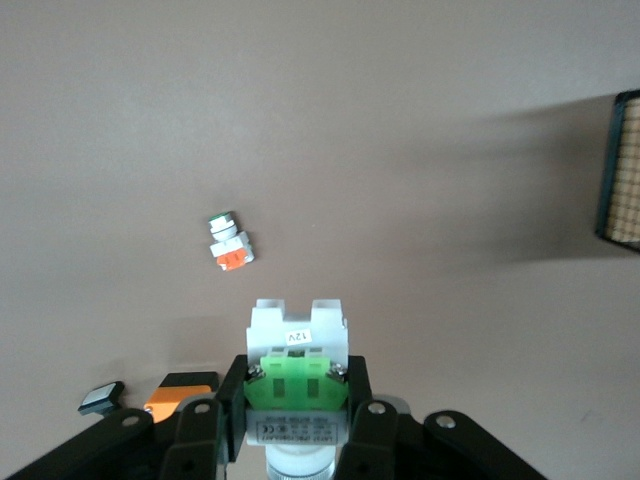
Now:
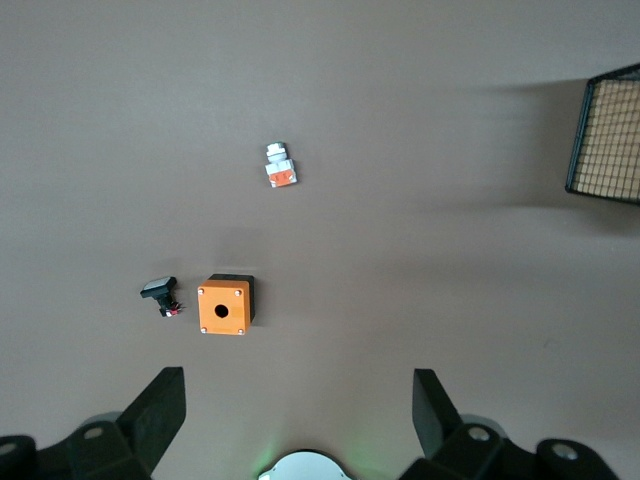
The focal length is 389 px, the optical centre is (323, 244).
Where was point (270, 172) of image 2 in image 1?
[217, 254]
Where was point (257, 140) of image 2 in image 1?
[197, 211]
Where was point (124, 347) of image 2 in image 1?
hidden
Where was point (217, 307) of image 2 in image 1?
hidden
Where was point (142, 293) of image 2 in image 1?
[81, 409]
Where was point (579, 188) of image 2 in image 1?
[615, 236]
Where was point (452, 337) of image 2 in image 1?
hidden
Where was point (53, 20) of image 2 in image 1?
out of view
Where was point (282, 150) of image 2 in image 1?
[230, 223]
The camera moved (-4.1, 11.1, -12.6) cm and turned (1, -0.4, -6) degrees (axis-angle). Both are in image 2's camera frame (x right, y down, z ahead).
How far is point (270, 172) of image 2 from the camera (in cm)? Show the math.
Same point in image 1: (217, 254)
Lens distortion: small
Corrected for the turn = (217, 254) rotated by (-1, 0.4, 6) degrees = (219, 250)
Parallax in y = 250 - 172 = 78 px
Pixels from centre = 250 - 244 = 6 px
Depth = (focal length * move down - pixels from centre * move ahead) / parallax = (389 * 11.1 - 6 * (-12.6)) / 78 = (4317.9 - (-75.6)) / 78 = 4393.5 / 78 = 56.3 cm
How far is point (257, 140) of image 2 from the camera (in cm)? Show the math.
Same point in image 1: (197, 211)
Lens distortion: small
Corrected for the turn = (197, 211) rotated by (-1, 0.4, 6) degrees = (204, 205)
Parallax in y = 205 - 140 = 65 px
Pixels from centre = 205 - 244 = -39 px
Depth = (focal length * move down - pixels from centre * move ahead) / parallax = (389 * 11.1 - (-39) * (-12.6)) / 65 = (4317.9 - 491.4) / 65 = 3826.5 / 65 = 58.9 cm
